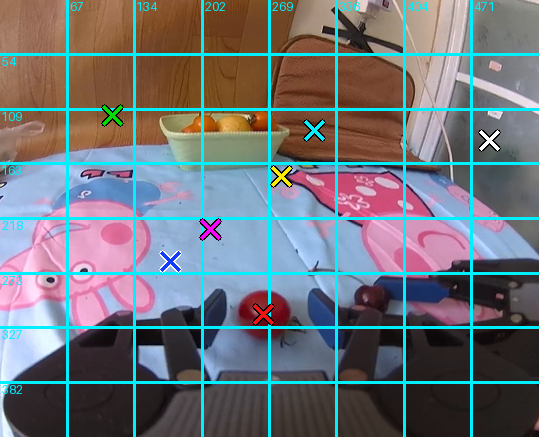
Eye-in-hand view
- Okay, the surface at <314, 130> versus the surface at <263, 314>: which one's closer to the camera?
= surface at <263, 314>
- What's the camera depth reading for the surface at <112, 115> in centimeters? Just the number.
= 43.0
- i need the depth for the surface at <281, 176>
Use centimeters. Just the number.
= 36.0
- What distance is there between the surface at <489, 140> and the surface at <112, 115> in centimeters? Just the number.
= 80.7
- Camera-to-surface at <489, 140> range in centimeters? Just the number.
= 46.7
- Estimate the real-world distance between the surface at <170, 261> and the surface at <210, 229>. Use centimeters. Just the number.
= 5.3
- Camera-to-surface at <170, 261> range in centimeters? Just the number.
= 19.9
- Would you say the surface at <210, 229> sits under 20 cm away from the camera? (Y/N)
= N
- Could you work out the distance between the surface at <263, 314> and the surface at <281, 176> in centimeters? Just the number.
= 24.3
